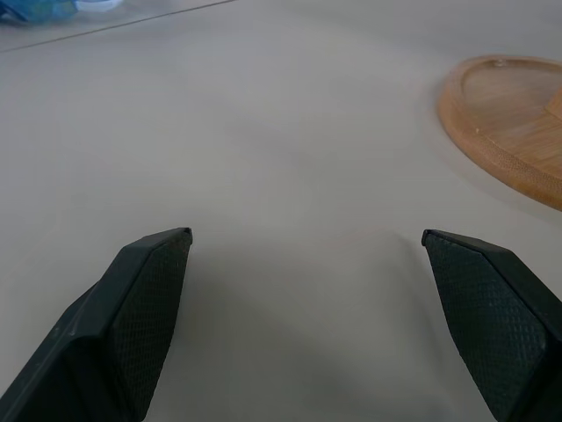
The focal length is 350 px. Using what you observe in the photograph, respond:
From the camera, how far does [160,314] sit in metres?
0.07

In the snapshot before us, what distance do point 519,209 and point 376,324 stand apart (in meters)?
0.09

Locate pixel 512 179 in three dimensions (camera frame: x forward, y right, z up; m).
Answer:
(0.144, 0.097, 0.014)

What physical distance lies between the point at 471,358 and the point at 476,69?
0.591 feet

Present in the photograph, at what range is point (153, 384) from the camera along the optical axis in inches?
2.82

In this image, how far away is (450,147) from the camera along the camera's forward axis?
6.41 inches

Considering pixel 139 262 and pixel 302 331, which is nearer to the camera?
pixel 139 262

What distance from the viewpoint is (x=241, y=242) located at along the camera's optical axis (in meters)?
0.11

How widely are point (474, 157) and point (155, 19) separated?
22.0cm

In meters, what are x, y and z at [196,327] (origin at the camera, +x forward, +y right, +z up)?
(0.091, -0.022, -0.030)

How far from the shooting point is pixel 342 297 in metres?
0.10

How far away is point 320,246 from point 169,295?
0.05 m

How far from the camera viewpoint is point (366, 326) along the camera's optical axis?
94mm

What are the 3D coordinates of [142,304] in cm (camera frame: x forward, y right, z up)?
(6.7, -2.7, -1.8)

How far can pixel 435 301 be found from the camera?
100 millimetres

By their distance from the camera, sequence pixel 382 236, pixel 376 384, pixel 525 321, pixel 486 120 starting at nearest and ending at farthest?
pixel 525 321 → pixel 376 384 → pixel 382 236 → pixel 486 120

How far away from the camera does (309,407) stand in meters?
0.08

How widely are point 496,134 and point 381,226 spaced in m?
0.09

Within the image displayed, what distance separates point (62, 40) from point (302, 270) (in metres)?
0.21

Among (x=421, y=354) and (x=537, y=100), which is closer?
(x=421, y=354)

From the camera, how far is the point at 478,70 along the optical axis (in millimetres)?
197

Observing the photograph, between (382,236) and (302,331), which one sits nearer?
(302,331)

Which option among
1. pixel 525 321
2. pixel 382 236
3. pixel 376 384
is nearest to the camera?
pixel 525 321
